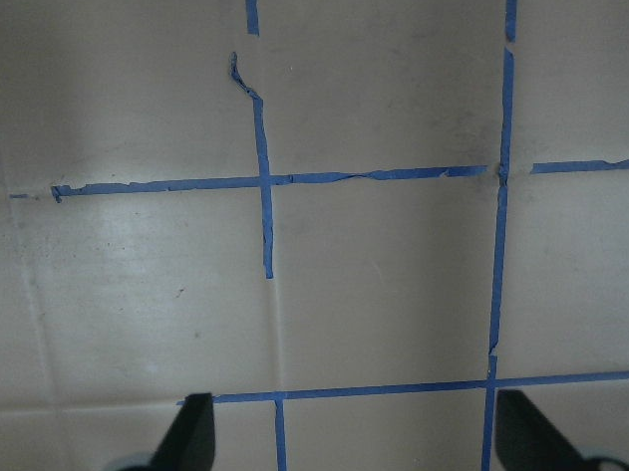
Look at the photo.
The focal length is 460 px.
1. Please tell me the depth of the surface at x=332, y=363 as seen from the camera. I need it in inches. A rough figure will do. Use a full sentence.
The surface at x=332, y=363 appears at a camera distance of 20 inches.
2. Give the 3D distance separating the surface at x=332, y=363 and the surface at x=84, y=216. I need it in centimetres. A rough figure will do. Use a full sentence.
The distance separating the surface at x=332, y=363 and the surface at x=84, y=216 is roughly 30 centimetres.
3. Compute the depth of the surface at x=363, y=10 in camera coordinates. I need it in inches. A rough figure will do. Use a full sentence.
The surface at x=363, y=10 appears at a camera distance of 16 inches.
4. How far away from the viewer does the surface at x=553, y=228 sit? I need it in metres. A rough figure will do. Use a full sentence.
The camera sees the surface at x=553, y=228 at a depth of 0.47 metres.
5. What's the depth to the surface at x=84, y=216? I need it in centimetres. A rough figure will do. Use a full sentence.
In camera coordinates, the surface at x=84, y=216 has a depth of 46 centimetres.
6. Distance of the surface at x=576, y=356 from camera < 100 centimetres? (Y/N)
Y
